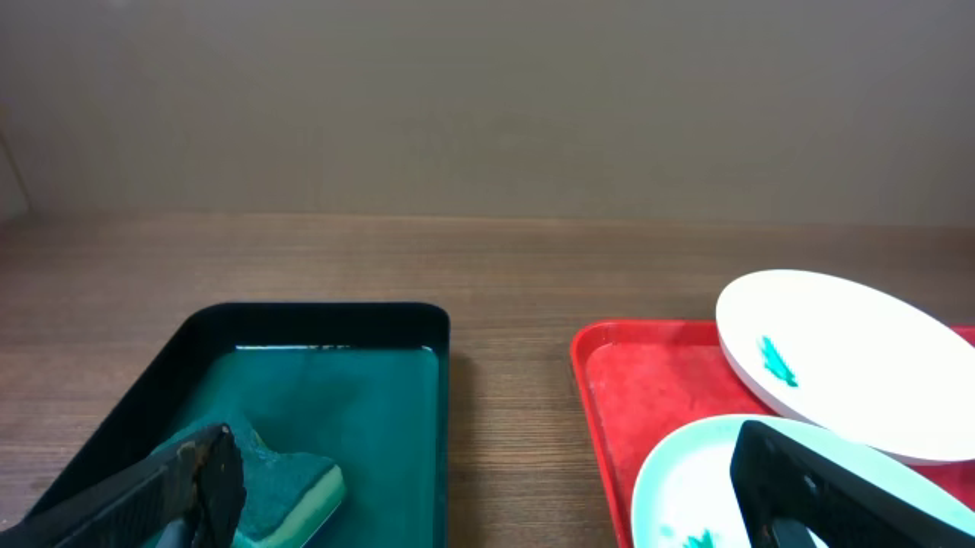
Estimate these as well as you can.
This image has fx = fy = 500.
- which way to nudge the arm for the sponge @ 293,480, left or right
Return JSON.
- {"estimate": "left"}
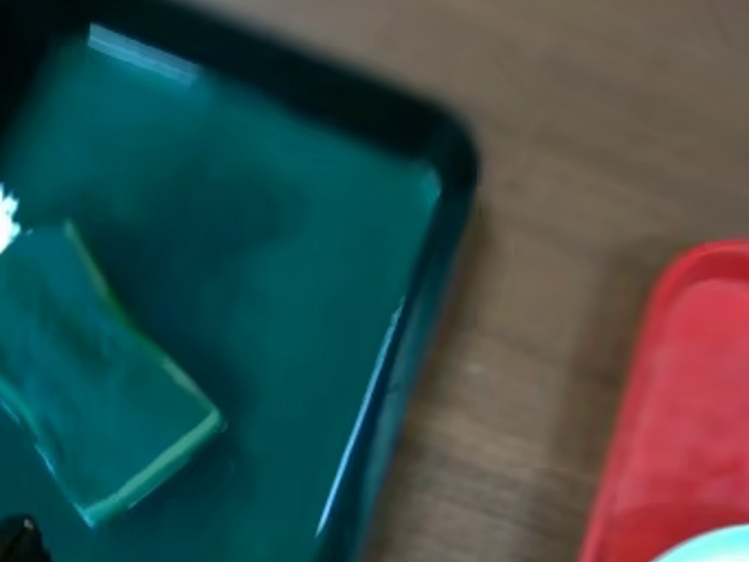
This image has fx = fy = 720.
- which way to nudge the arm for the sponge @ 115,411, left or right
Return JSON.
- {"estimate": "left"}
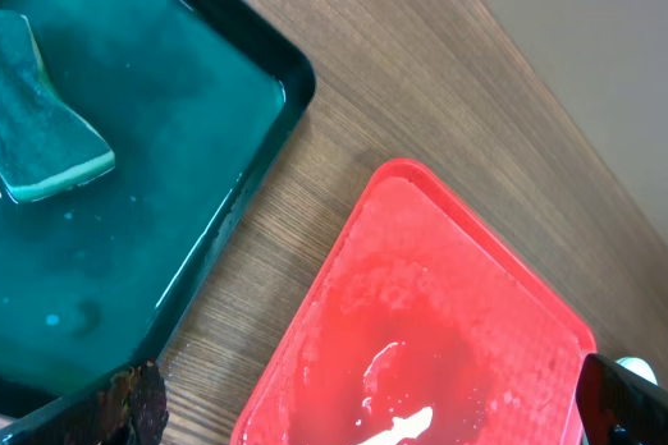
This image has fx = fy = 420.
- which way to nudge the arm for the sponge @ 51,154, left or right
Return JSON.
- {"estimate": "left"}
